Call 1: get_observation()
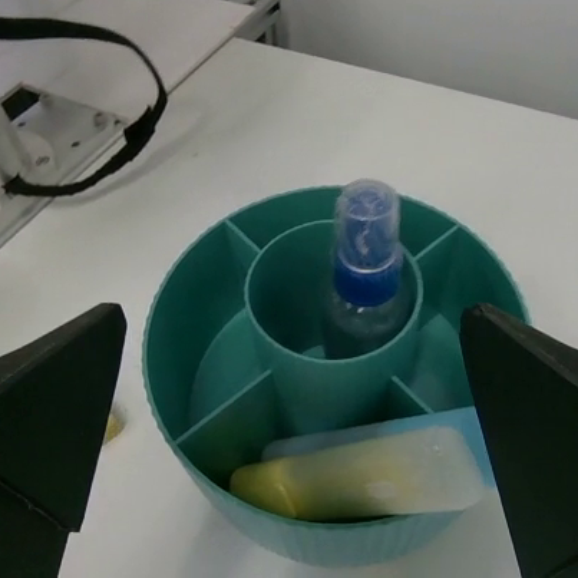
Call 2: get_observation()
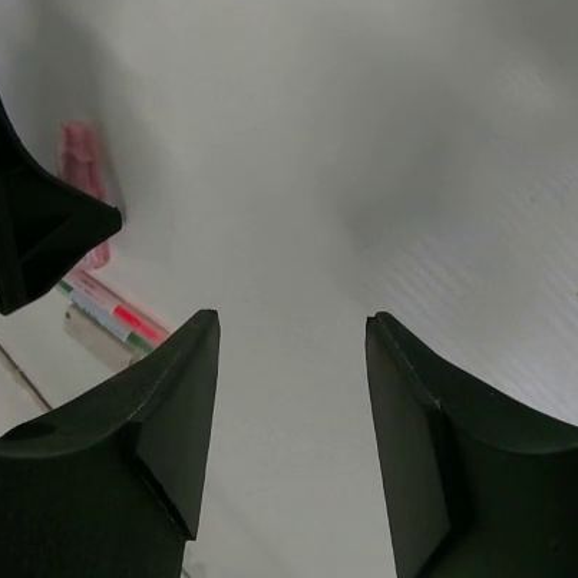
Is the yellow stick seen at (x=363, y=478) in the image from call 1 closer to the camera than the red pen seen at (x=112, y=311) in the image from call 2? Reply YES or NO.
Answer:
YES
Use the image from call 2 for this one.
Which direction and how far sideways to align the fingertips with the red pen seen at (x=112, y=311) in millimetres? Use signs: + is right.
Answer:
-109
